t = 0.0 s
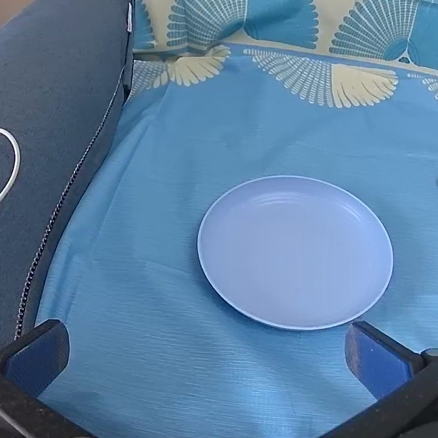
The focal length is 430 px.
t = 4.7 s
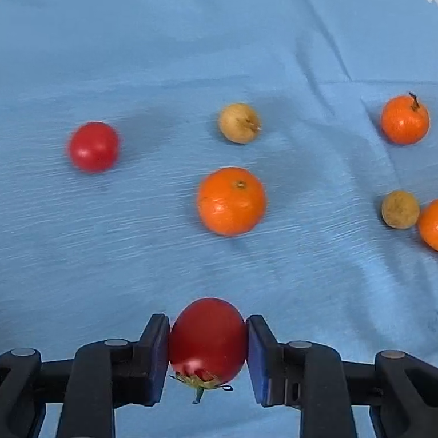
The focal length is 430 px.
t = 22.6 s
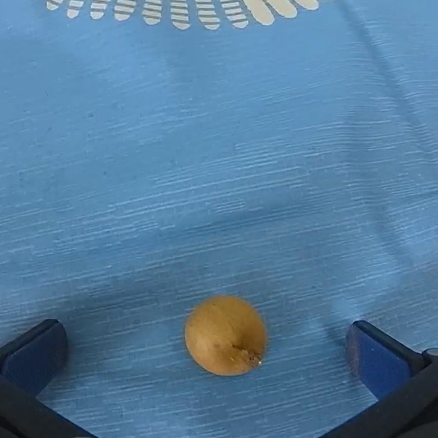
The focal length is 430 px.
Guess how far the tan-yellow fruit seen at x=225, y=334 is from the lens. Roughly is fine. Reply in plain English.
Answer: The depth of the tan-yellow fruit seen at x=225, y=334 is 5 inches.
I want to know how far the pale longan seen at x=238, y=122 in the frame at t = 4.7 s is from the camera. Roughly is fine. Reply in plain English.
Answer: The pale longan seen at x=238, y=122 in the frame at t = 4.7 s is at a depth of 10 inches.
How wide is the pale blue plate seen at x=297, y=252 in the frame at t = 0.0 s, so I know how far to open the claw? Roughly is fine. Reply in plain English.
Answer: The breadth of the pale blue plate seen at x=297, y=252 in the frame at t = 0.0 s is about 8 inches.
